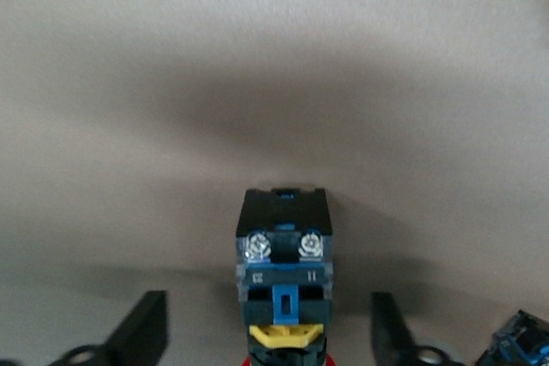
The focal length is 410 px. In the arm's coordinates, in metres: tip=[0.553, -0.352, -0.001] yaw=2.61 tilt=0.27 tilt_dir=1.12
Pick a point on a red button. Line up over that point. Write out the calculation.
Red button: at (282, 300)
Where the gripper would land: (269, 306)
Offset right in the image ≈ 0.006 m
Offset up in the image ≈ 0.021 m
Image right, in the arm's axes = (cos(yaw), sin(yaw)) = (cos(2.61), sin(2.61)) = (-0.862, 0.507)
Image up, in the arm's axes = (-sin(yaw), cos(yaw)) = (-0.507, -0.862)
Move = offset right × image right + offset up × image up = 0.006 × (-0.862, 0.507) + 0.021 × (-0.507, -0.862) = (-0.016, -0.015) m
New position = tip + move = (0.553, -0.352) + (-0.016, -0.015) = (0.537, -0.367) m
Distance to move = √((-0.016)² + (-0.015)²) = 0.022 m
Already lined up (within 0.02 m)? 0.022 ≥ 0.02, so no
